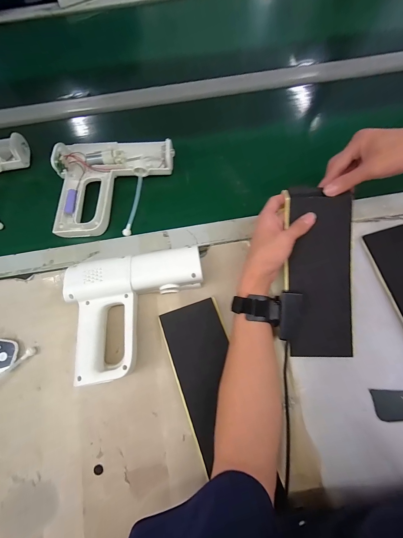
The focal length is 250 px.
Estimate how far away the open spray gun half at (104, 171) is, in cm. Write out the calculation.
Edge pixels: (51, 165), (173, 165)
Real span ≈ 22.4 cm
Span in the image = 173 − 51 = 122 px
Distance = focal length × real span / span in the image = 250 × 22.4 / 122 = 45.9 cm
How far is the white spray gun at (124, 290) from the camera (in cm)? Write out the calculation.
Edge pixels: (62, 296), (203, 276)
Real span ≈ 21.6 cm
Span in the image = √((203 − 62)² + (296 − 276)²) = 142 px
Distance = focal length × real span / span in the image = 250 × 21.6 / 142 = 38.0 cm
